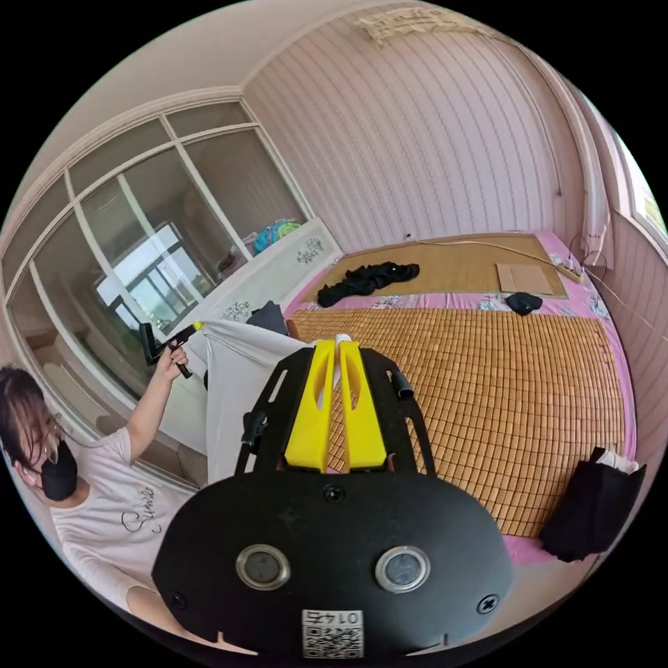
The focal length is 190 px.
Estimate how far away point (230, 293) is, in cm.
120.6
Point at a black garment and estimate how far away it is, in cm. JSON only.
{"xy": [362, 282], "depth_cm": 121.4}
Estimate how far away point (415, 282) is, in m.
1.044
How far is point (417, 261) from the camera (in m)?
1.208
